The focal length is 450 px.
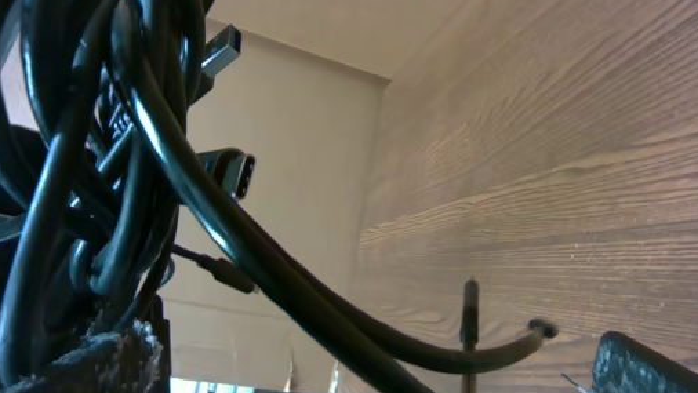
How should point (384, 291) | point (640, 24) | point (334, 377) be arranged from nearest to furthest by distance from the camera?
point (640, 24) < point (384, 291) < point (334, 377)

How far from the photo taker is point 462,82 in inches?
27.74

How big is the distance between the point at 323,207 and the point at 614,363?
970 mm

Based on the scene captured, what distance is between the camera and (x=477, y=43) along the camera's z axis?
0.682m

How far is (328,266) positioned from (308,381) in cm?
24.7

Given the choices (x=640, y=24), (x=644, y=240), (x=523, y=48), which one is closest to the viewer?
(x=644, y=240)

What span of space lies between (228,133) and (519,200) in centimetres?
71.1

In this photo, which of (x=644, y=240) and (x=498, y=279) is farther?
(x=498, y=279)

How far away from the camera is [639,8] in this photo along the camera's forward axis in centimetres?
38.5

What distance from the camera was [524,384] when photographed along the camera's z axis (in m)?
0.426

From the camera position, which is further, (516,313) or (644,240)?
(516,313)

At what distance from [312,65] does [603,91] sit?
776 mm

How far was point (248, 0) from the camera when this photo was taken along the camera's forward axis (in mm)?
896

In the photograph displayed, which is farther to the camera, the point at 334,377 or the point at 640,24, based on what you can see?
the point at 334,377

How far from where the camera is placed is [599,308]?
1.180 ft

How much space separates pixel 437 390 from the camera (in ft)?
1.890

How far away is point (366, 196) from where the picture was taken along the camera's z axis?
106.9cm

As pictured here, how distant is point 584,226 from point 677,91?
134 mm

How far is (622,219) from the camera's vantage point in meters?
0.355

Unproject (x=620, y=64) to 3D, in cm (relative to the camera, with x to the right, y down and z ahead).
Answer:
(25.1, -12.3, 39.4)

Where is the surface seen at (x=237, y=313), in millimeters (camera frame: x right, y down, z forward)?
(-233, 248, 969)

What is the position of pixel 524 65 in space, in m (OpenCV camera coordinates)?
(0.221, -0.165, 0.545)

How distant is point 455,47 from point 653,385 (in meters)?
0.758
